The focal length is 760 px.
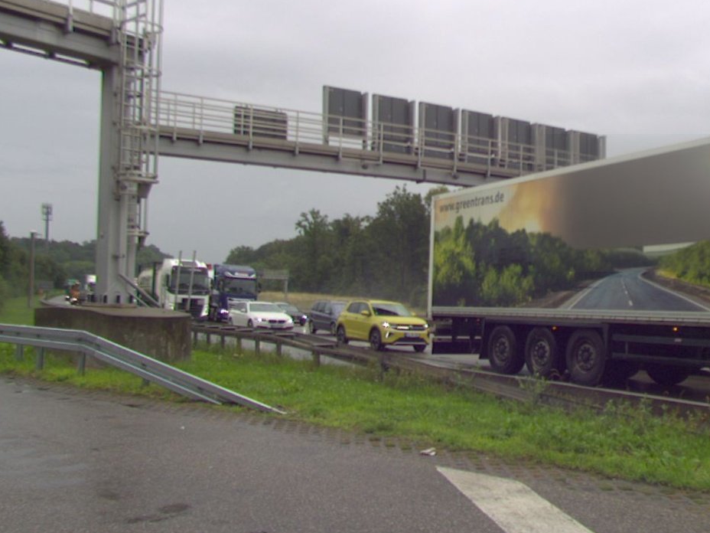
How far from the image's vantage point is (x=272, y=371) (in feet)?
46.8

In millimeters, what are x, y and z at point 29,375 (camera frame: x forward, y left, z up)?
(13113, 5127, -1690)

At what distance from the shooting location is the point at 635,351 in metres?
13.2

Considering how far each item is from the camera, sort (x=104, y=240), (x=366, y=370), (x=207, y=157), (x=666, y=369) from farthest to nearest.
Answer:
(x=207, y=157)
(x=104, y=240)
(x=666, y=369)
(x=366, y=370)

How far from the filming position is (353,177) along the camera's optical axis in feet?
86.2

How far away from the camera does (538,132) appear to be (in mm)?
30562

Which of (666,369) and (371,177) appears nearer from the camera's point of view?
(666,369)

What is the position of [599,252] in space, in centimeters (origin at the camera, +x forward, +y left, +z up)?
(1309, -434, 25)

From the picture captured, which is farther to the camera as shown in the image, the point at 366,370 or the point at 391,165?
the point at 391,165

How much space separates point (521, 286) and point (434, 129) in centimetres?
1458

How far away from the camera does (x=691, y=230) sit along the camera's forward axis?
11.3m

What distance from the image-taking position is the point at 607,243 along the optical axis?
12930 millimetres

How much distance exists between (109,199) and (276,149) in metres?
9.63

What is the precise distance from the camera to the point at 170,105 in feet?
76.8

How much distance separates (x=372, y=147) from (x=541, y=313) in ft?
45.5

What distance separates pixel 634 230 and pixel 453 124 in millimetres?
17227

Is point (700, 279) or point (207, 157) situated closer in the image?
point (700, 279)

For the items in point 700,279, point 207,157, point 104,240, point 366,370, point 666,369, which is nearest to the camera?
point 700,279

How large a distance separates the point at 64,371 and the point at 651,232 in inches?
392

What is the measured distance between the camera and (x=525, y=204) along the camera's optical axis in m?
15.1

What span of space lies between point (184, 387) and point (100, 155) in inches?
289

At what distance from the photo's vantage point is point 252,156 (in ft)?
80.6

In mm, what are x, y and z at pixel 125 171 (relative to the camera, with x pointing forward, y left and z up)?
(15902, 4455, 1829)
